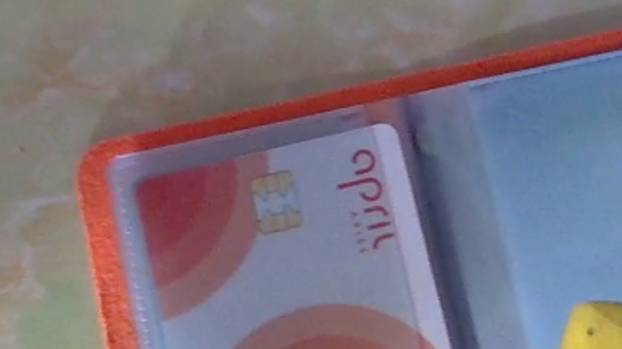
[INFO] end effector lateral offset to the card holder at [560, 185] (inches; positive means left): -3
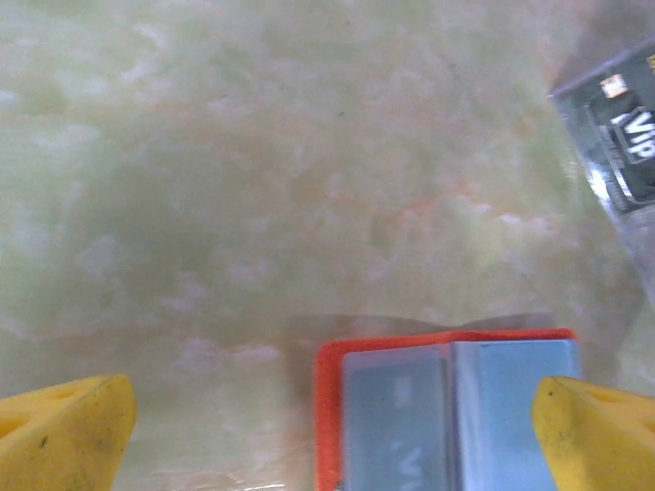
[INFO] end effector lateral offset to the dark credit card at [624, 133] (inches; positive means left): -7
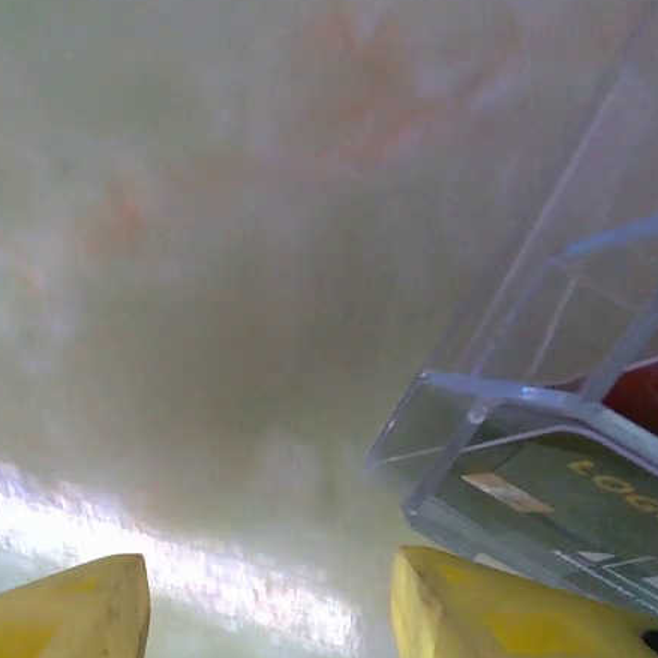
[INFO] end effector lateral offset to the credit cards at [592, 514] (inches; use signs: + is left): -2
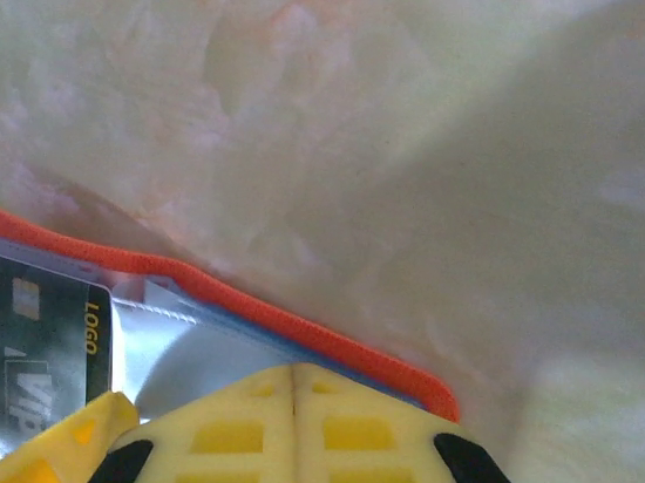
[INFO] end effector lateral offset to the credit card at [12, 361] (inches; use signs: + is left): +3
